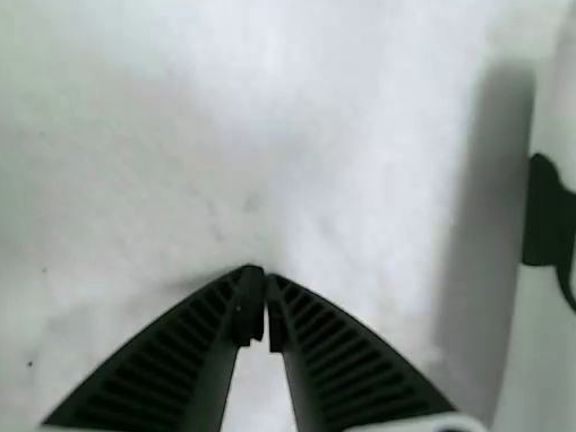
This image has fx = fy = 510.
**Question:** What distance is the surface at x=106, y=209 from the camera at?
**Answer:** 155 millimeters.

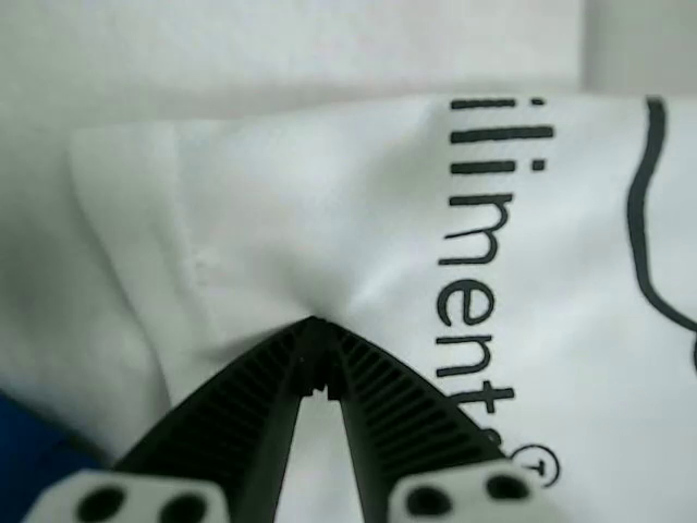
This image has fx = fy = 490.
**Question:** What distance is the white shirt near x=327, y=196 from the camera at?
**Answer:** 135 millimeters.

